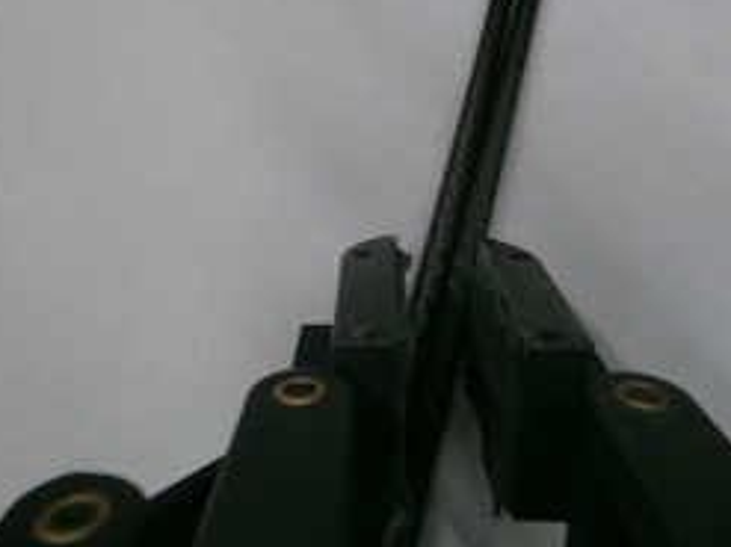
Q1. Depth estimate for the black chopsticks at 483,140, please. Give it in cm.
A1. Approx. 12.4 cm

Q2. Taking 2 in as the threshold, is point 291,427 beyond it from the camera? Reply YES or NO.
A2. YES

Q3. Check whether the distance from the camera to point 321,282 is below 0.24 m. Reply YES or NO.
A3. YES

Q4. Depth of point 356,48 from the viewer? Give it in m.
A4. Approx. 0.133 m

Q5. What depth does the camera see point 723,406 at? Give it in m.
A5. Approx. 0.105 m

